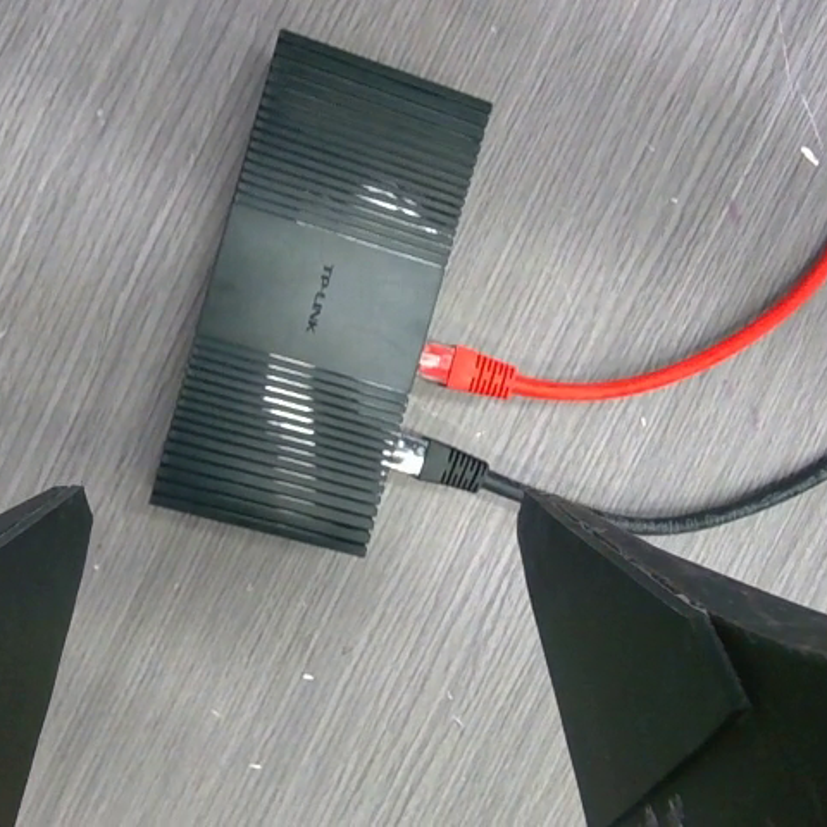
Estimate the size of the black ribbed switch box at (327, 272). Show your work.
True size ≈ 13.7 cm
Edge pixels: (256, 528), (385, 67)
Apparent size = √((385 − 256)² + (528 − 67)²) = 479 px
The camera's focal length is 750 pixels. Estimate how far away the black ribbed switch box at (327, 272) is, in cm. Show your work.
Distance = focal length × true size / apparent size = 750 × 13.7 / 479 = 21.5 cm
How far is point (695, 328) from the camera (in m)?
0.259
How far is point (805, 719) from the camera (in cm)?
6.3
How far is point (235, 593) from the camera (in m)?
0.242
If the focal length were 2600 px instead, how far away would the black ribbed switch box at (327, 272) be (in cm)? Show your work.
Distance = focal length × true size / apparent size = 2600 × 13.7 / 479 = 74.4 cm
